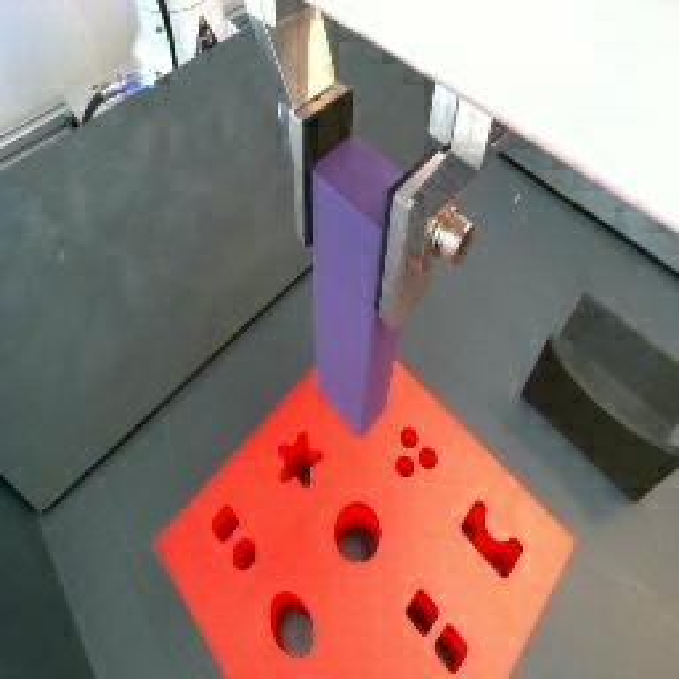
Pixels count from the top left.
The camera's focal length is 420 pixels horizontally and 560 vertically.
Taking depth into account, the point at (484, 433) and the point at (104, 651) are thirty-six centimetres apart.
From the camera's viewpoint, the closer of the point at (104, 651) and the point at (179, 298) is the point at (104, 651).
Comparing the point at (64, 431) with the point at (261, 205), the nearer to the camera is the point at (64, 431).
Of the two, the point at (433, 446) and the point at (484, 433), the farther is the point at (484, 433).
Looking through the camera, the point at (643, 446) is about thirty-four centimetres away.
